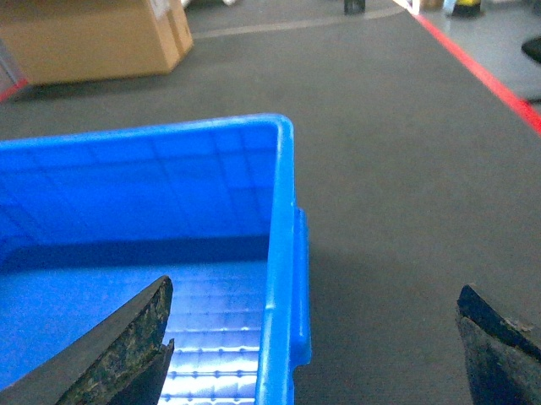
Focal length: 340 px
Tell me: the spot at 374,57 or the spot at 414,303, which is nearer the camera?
In the comparison between the spot at 374,57 and the spot at 414,303, the closer to the camera is the spot at 414,303.
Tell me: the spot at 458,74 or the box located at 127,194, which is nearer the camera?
In the comparison between the spot at 458,74 and the box located at 127,194, the closer to the camera is the box located at 127,194.
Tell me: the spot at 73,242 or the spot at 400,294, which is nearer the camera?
In the comparison between the spot at 73,242 and the spot at 400,294, the closer to the camera is the spot at 400,294.
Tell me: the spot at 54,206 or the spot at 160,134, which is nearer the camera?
In the comparison between the spot at 54,206 and the spot at 160,134, the closer to the camera is the spot at 160,134.
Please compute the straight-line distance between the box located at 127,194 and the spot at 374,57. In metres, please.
In the real scene, the box located at 127,194 and the spot at 374,57 are separated by 0.834 m, point to point.
